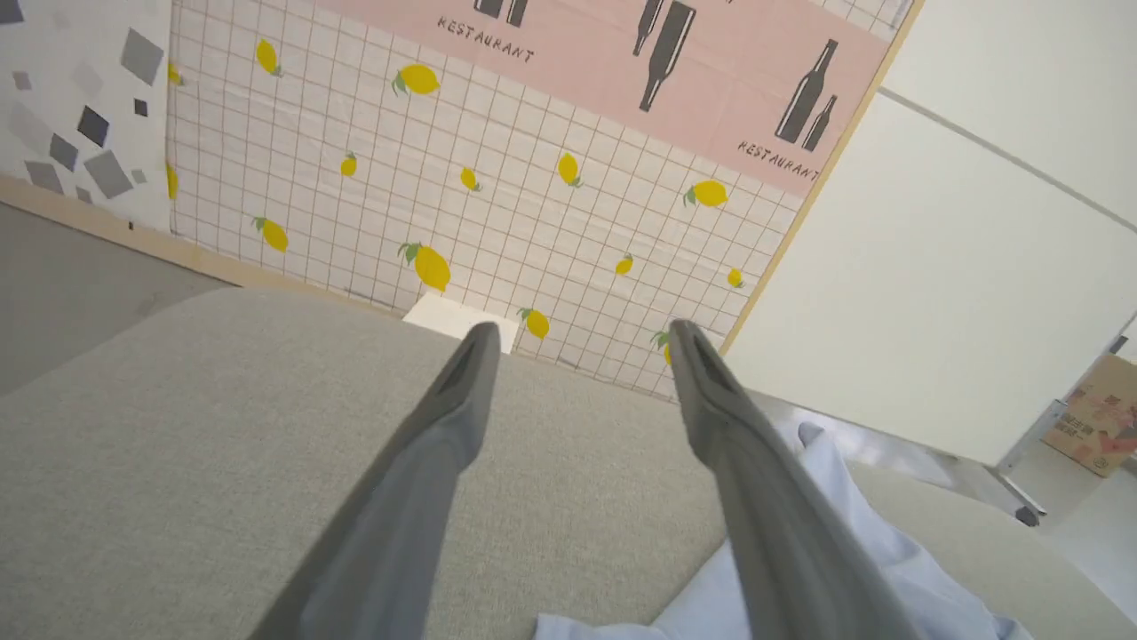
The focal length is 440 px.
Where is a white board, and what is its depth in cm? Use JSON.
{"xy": [945, 305], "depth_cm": 111.6}
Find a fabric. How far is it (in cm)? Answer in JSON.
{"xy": [704, 614], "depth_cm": 25.8}
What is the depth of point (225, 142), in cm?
85.5
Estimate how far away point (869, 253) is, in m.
1.066
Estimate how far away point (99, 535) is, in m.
0.199
